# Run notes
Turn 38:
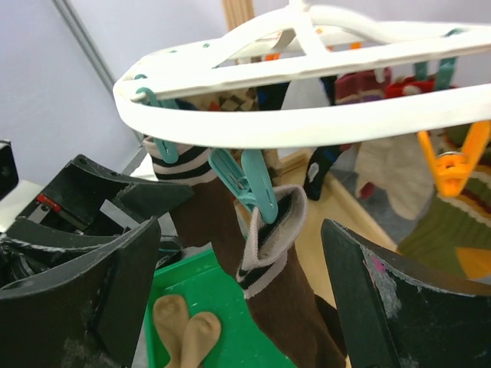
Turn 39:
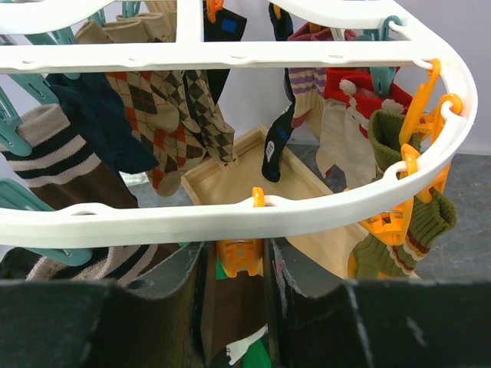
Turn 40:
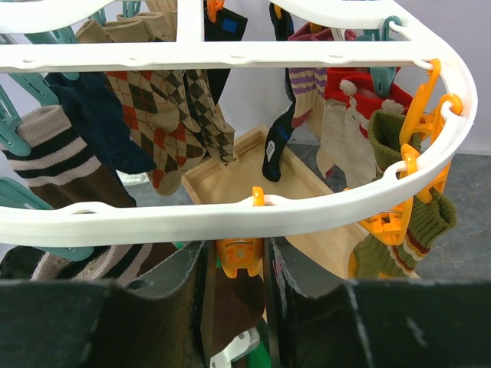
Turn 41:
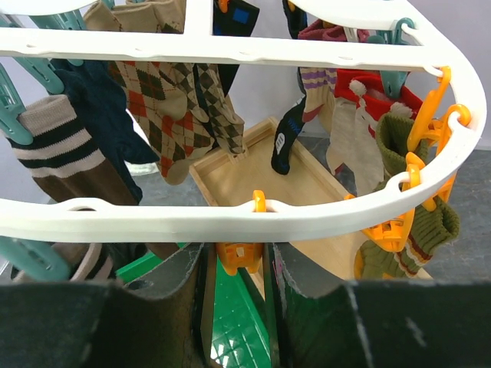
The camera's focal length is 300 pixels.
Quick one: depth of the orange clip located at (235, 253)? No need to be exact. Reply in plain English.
5 in, roughly.
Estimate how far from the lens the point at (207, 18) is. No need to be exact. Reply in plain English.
It's roughly 8 in from the lens.
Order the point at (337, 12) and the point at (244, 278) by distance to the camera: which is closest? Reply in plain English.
Going with the point at (337, 12).
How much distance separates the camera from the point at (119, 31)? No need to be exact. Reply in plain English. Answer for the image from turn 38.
About 30 in from the camera.
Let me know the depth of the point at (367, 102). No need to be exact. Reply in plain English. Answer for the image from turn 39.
Maybe 12 in.
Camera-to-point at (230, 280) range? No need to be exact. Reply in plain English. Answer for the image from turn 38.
It's about 25 in away.
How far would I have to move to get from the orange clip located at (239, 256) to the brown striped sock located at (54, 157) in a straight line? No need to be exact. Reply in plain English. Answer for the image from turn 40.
About 8 in.
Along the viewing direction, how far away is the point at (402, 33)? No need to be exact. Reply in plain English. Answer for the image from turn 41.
9 in from the camera.
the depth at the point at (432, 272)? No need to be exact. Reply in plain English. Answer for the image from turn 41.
It's roughly 20 in from the lens.
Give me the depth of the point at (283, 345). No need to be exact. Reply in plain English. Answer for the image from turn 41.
3 in from the camera.
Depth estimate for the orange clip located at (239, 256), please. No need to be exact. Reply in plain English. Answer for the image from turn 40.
The depth is 5 in.
